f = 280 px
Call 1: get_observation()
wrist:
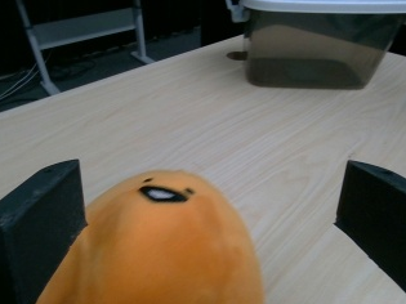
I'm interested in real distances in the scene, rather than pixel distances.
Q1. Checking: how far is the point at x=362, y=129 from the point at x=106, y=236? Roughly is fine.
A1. The 3D distance between the point at x=362, y=129 and the point at x=106, y=236 comes to 14 inches.

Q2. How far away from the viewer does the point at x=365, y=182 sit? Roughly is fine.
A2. The camera is separated from the point at x=365, y=182 by 3 inches.

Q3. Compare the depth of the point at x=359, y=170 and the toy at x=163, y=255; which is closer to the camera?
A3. Weighing the point at x=359, y=170 against the toy at x=163, y=255 for camera distance, the nearer is the point at x=359, y=170.

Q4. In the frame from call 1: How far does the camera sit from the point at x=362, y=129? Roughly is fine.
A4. Looking through the camera, the point at x=362, y=129 is about 15 inches away.

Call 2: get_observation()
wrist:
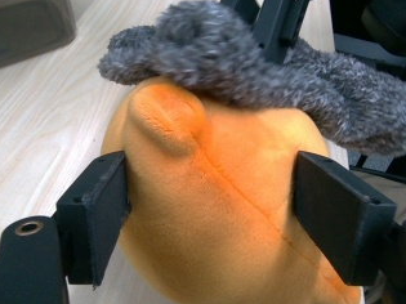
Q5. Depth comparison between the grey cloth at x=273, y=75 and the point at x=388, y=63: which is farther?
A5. Comparing the grey cloth at x=273, y=75 with the point at x=388, y=63, the object at greater depth is the point at x=388, y=63.

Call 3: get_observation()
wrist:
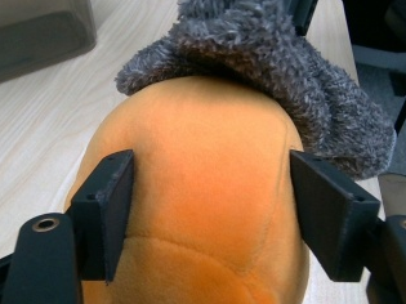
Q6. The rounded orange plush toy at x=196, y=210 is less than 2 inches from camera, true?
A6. No.

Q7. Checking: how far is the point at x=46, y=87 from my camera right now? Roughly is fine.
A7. The camera sees the point at x=46, y=87 at a depth of 11 inches.

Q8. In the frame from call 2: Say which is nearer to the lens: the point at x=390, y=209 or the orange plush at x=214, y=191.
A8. Of the point at x=390, y=209 and the orange plush at x=214, y=191, the shallower in depth is the point at x=390, y=209.

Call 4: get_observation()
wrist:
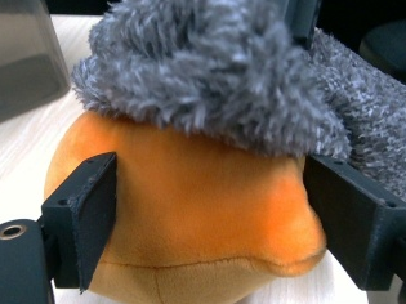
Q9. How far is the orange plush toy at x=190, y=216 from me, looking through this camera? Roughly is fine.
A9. The distance between the lens and the orange plush toy at x=190, y=216 is 3 inches.

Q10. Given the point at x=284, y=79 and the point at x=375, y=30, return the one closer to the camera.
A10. Of the point at x=284, y=79 and the point at x=375, y=30, nearest the camera position is the point at x=284, y=79.

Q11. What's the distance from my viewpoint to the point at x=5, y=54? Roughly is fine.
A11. The distance from the camera to the point at x=5, y=54 comes out to 10 inches.

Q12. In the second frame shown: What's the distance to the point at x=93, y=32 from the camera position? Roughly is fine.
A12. The point at x=93, y=32 appears at a camera distance of 12 inches.

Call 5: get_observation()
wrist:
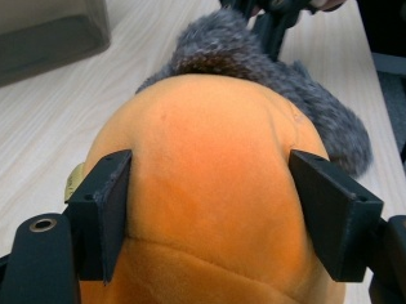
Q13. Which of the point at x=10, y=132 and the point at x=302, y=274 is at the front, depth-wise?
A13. Of the point at x=10, y=132 and the point at x=302, y=274, nearest the camera position is the point at x=302, y=274.

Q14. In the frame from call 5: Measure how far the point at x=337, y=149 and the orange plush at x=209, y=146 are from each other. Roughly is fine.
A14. Between the point at x=337, y=149 and the orange plush at x=209, y=146, the distance is 5 inches.

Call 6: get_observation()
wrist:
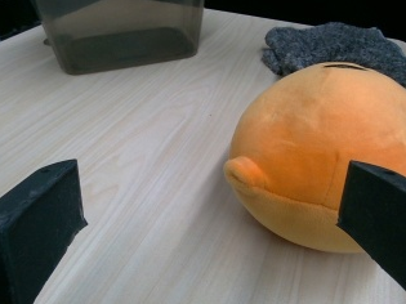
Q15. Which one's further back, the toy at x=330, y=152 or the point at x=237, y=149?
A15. Given the toy at x=330, y=152 and the point at x=237, y=149, the farther one from the lens is the point at x=237, y=149.

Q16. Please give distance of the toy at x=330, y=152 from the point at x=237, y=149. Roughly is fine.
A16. The actual distance between the toy at x=330, y=152 and the point at x=237, y=149 is close to 2 inches.

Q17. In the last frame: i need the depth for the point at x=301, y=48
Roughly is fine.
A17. The point at x=301, y=48 lies at roughly 15 inches from the camera.

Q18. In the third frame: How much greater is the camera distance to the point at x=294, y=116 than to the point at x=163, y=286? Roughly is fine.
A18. The point at x=294, y=116 is more remote from the camera than the point at x=163, y=286 by 2 inches.

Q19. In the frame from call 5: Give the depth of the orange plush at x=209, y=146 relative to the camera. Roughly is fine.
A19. Along the camera's viewing axis, the orange plush at x=209, y=146 is 3 inches out.

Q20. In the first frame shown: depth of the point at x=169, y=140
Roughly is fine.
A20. The distance between the lens and the point at x=169, y=140 is 14 inches.

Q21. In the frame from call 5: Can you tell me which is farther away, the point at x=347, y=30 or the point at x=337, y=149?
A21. Depth comparison of the point at x=347, y=30 and the point at x=337, y=149: the farther is the point at x=347, y=30.

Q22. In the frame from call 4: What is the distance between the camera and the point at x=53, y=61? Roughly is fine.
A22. Measured from the camera, the point at x=53, y=61 is 11 inches away.

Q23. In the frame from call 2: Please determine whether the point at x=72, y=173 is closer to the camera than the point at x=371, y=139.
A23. No.

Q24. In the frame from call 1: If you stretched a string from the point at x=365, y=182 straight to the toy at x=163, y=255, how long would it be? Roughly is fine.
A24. A string stretched from the point at x=365, y=182 to the toy at x=163, y=255 would measure 3 inches.

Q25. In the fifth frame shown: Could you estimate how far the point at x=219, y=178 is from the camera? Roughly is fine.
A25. The point at x=219, y=178 appears at a camera distance of 3 inches.

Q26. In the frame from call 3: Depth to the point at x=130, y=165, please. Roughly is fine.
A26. The point at x=130, y=165 is at a depth of 4 inches.

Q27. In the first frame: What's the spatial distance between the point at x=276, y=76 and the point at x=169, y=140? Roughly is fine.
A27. The distance separating the point at x=276, y=76 and the point at x=169, y=140 is roughly 8 inches.

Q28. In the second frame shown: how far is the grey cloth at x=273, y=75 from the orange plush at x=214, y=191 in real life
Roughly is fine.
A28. The distance separating the orange plush at x=214, y=191 and the grey cloth at x=273, y=75 is roughly 2 inches.

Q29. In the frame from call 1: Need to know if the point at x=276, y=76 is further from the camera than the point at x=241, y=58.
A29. No.

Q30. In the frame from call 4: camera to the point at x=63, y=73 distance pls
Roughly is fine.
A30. The depth of the point at x=63, y=73 is 12 inches.

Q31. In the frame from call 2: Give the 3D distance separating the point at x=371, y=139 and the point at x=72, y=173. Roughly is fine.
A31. The distance from the point at x=371, y=139 to the point at x=72, y=173 is 8 inches.

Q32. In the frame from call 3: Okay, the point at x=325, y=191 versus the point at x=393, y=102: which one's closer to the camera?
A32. Looking at the point at x=325, y=191 and the point at x=393, y=102, what sits nearer the lens is the point at x=325, y=191.

